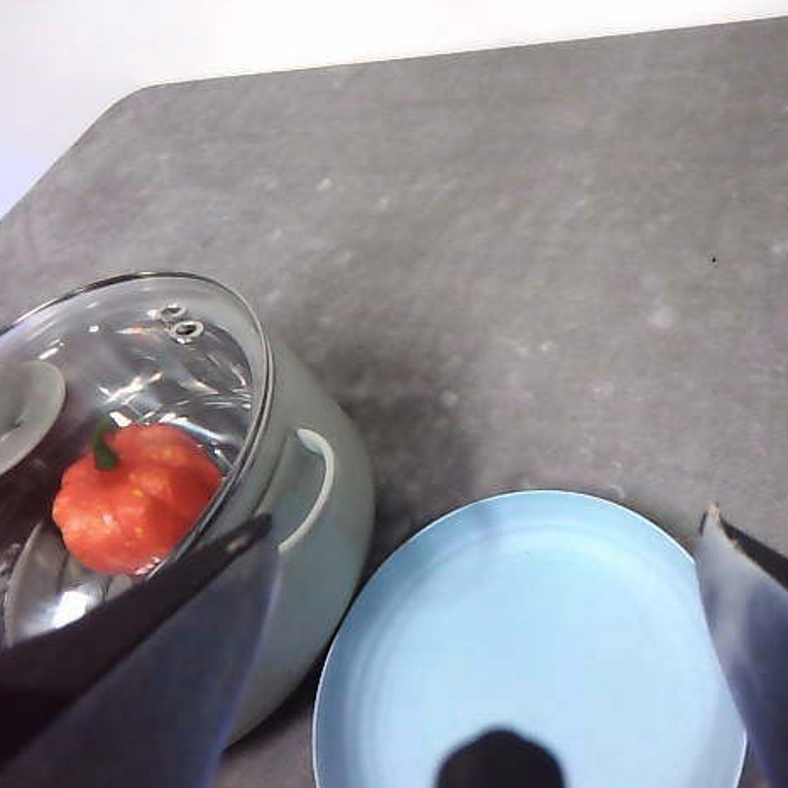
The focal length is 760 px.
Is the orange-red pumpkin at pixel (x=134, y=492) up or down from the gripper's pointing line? Go down.
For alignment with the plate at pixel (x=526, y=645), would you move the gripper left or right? My answer: right.
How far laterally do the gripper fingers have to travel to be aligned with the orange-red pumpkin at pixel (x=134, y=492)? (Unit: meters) Best guess: 0.179 meters left.
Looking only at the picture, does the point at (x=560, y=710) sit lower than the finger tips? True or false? True.
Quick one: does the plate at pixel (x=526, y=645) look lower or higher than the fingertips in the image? The plate at pixel (x=526, y=645) is lower in the image.
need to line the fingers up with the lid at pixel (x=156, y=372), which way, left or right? I'm going with left.
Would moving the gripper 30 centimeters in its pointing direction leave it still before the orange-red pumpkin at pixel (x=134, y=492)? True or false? false
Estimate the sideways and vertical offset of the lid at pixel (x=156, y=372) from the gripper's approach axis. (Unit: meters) The gripper should go 0.196 meters left and 0.084 meters down.
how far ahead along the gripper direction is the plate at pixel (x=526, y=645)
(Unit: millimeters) Close to 191 millimeters.
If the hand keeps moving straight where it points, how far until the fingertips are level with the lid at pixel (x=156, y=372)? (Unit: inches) The lid at pixel (x=156, y=372) is 12.2 inches ahead.
